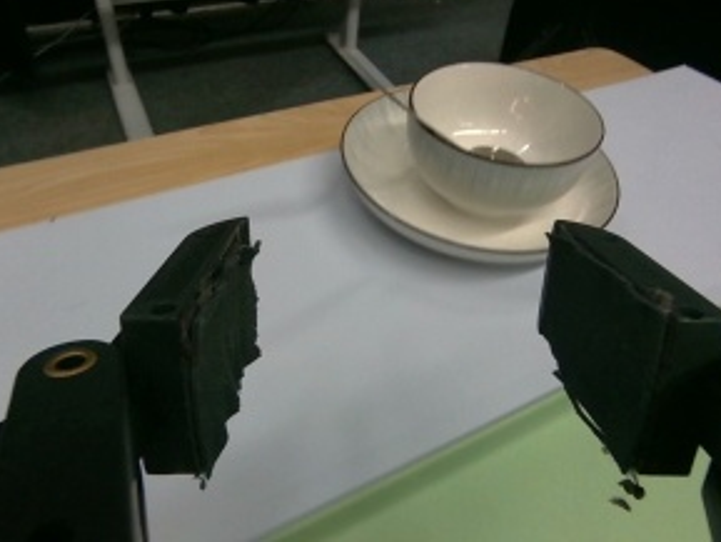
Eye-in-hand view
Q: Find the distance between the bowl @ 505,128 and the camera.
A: I'd estimate 36.7 cm.
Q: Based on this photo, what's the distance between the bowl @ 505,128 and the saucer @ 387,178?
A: 8.6 cm
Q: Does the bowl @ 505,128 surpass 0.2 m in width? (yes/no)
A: no
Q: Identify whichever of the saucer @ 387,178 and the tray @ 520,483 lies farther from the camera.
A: My answer is the saucer.
